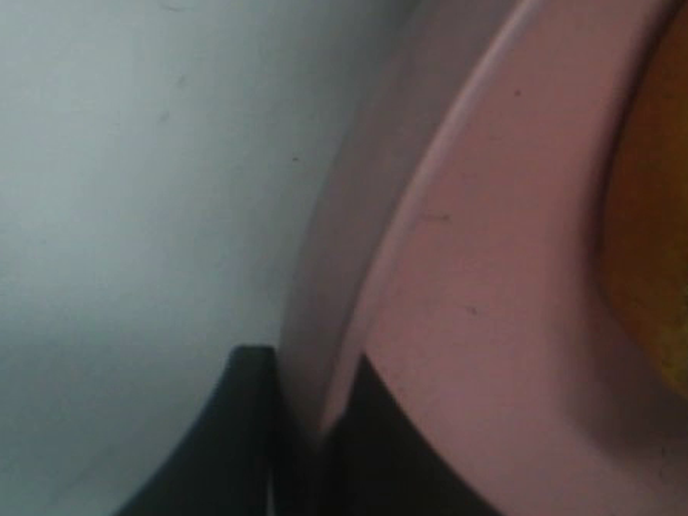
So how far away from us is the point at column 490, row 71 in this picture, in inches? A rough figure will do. The camera is 3 inches from the point at column 490, row 71.
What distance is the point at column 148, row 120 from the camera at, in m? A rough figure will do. Depth: 0.20 metres.
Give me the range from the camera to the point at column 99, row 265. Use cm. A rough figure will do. Roughly 20 centimetres.
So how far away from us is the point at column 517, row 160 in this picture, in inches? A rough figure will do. 5 inches, roughly.
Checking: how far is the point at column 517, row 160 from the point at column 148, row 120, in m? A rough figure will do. approx 0.11 metres
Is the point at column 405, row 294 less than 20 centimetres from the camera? yes
